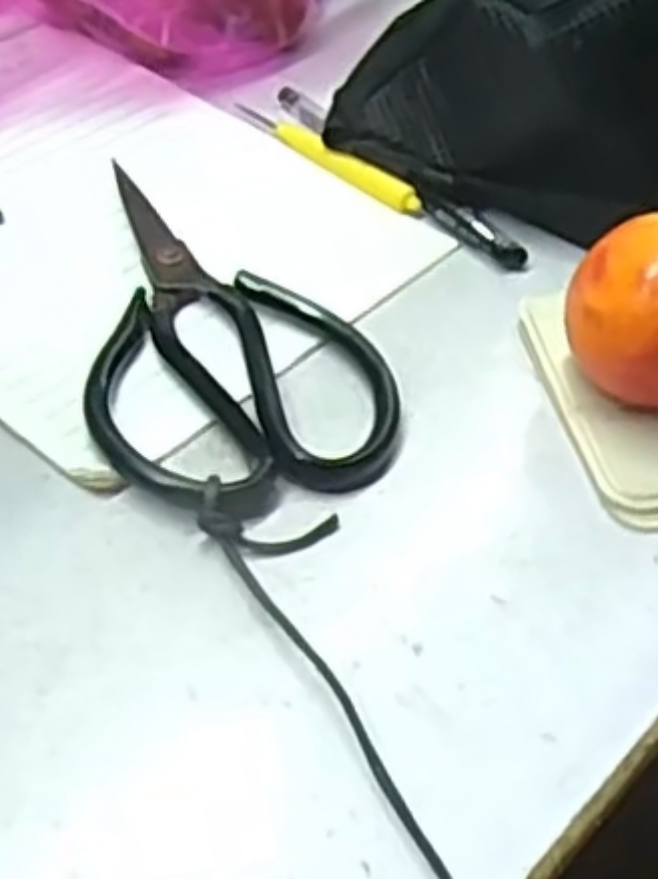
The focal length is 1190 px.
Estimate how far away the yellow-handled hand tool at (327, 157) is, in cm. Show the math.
Edge pixels: (236, 105), (424, 211)
Physical size across the line of sight: about 9.0 cm
Size in the image = sqrt((424 - 236)^2 + (211 - 105)^2) = 216 px
Distance = focal length * physical size / size in the image = 1190 * 9.0 / 216 = 49.6 cm
